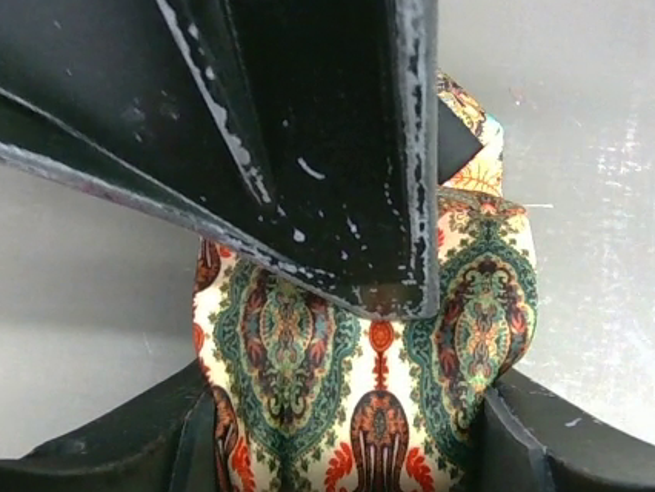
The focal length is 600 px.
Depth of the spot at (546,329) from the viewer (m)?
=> 0.150 m
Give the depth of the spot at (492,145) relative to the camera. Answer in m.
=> 0.148 m
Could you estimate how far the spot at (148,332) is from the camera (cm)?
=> 15.6 cm
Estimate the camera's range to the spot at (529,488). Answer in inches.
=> 2.7 in
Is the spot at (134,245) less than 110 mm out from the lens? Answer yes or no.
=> No
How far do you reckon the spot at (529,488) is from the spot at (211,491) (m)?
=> 0.050 m
